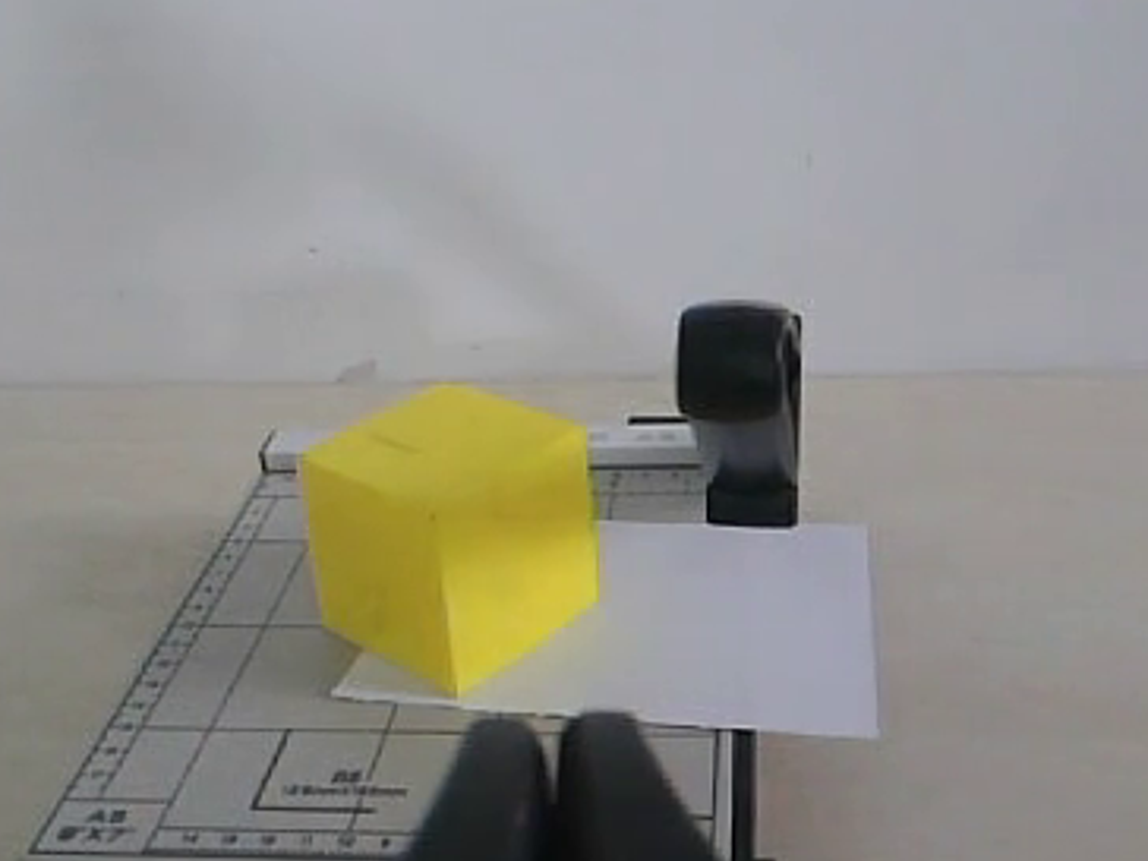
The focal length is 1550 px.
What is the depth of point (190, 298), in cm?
72.2
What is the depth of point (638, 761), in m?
0.11
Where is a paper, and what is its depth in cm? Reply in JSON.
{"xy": [720, 626], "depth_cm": 45.0}
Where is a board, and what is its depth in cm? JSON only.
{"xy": [241, 805], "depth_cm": 39.6}
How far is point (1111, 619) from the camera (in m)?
0.50
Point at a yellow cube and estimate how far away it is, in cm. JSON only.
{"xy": [446, 506], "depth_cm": 40.9}
